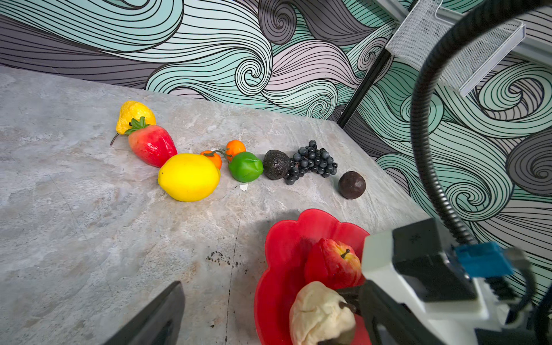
For alignment with the beige pear at (x=319, y=313), how should the TCP move across and up or down in its own frame? Reply in plain English.
Adjust 1.8 inches to the right and 4.0 inches down.
Given the gripper's current pointing direction, how far ahead of the fingertips is the beige pear at (x=319, y=313)? Reply in plain English.
About 1.8 inches, forward only.
